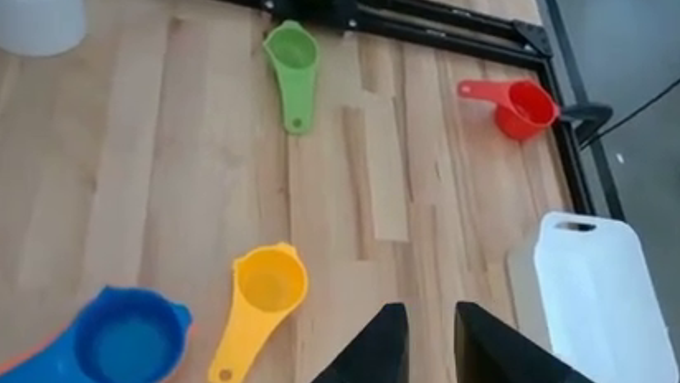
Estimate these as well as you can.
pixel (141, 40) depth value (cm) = 62.4
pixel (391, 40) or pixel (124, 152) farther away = pixel (391, 40)
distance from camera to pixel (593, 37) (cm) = 248.5
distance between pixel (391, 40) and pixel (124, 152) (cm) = 38.7
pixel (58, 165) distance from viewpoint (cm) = 52.4
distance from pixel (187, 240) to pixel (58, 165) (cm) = 13.6
